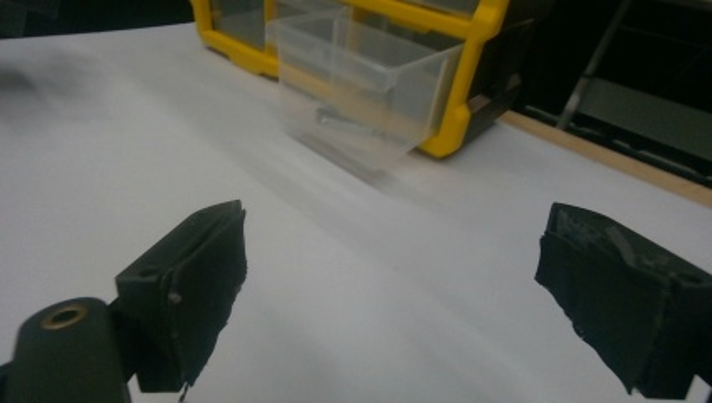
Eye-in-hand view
- the spot at (556, 32) distance from lens: 137 centimetres
- the spot at (52, 212) or the spot at (649, 93) farther away: the spot at (649, 93)
- lens-to-drawer @ (370, 79) distance: 23 centimetres
